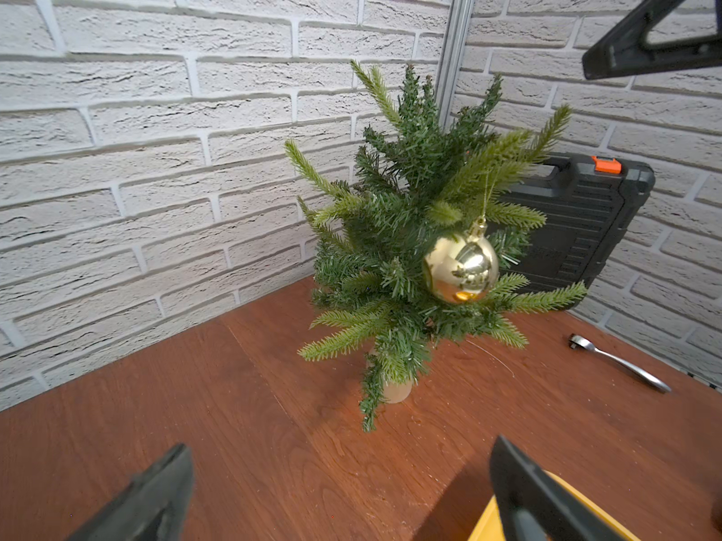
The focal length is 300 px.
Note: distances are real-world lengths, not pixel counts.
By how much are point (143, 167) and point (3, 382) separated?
34.1 centimetres

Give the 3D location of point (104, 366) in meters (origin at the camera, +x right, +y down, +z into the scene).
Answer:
(-0.413, 0.145, 0.461)

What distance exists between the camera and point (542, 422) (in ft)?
1.517

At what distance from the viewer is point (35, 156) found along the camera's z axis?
0.341 meters

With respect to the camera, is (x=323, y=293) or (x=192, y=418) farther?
(x=192, y=418)

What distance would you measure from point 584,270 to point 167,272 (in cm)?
77.9

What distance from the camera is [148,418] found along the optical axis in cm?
40.5

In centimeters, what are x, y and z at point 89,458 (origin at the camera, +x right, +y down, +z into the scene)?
(-34.5, 22.4, 35.8)

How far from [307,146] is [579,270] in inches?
23.03

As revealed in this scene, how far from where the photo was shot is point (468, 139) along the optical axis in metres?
0.296

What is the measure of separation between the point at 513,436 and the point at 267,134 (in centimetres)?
59.2

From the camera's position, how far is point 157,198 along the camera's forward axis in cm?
44.5

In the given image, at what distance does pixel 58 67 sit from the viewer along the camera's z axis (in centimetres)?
32.7

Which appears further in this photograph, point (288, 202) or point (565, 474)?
point (288, 202)

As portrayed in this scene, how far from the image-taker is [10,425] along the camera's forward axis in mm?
379

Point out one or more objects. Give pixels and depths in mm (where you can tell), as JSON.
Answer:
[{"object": "black tool case", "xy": [572, 225], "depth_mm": 591}, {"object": "mirror-like pale gold ornament", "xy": [460, 268]}]

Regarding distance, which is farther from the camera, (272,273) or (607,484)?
(272,273)

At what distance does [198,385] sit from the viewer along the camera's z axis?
0.450 m
